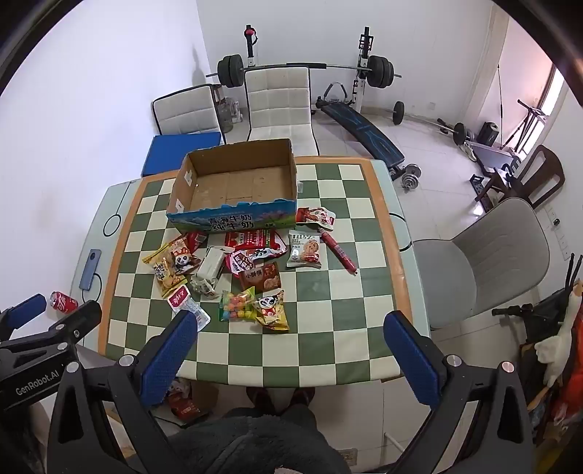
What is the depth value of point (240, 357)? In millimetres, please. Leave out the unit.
460
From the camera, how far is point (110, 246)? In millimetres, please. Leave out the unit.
609
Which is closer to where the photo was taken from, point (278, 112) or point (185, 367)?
point (185, 367)
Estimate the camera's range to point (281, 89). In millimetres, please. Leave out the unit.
1124
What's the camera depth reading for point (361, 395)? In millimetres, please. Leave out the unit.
942
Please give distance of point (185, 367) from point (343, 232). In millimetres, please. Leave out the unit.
540
